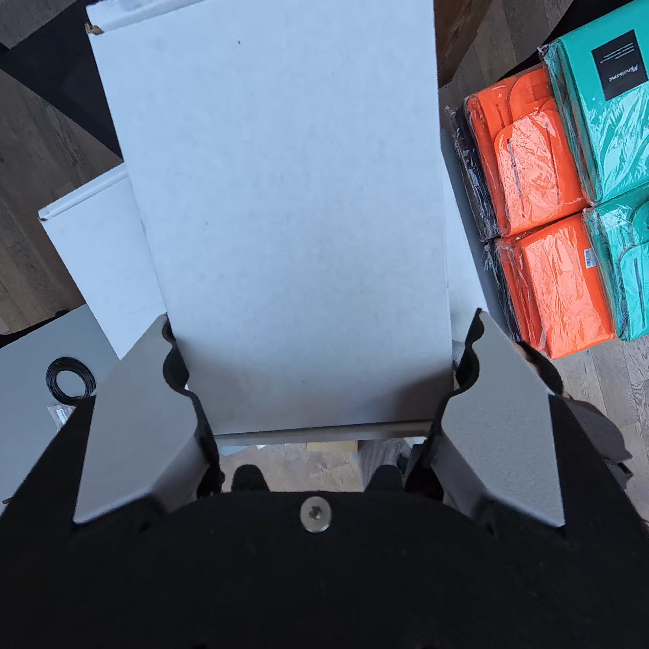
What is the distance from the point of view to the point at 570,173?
2.147 feet

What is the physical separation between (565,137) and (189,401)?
0.943 meters

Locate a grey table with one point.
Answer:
(21,368)

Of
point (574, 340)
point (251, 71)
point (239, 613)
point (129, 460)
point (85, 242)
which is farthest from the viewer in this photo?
point (574, 340)

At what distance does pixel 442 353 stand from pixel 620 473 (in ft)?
0.478

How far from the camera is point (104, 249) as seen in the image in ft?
0.518

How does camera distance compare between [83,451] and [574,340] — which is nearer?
[83,451]

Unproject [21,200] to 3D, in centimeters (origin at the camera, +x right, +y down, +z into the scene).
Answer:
(-188.2, -77.2, 169.1)

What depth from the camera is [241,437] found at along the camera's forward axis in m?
0.120

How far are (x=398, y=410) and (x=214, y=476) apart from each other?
71 millimetres

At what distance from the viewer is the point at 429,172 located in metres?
0.092

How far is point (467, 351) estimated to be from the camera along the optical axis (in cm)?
9.7

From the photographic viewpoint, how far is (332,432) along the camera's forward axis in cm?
11.7

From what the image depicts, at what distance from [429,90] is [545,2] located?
2.142 m

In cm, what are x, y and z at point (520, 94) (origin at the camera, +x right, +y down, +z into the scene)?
(45.5, -53.5, 63.3)

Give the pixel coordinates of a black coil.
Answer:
(70, 377)

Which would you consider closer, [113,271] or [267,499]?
[267,499]

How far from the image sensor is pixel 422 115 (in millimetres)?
88

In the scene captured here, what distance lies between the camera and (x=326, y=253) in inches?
3.94

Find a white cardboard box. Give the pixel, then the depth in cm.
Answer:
[281, 196], 9.7 cm
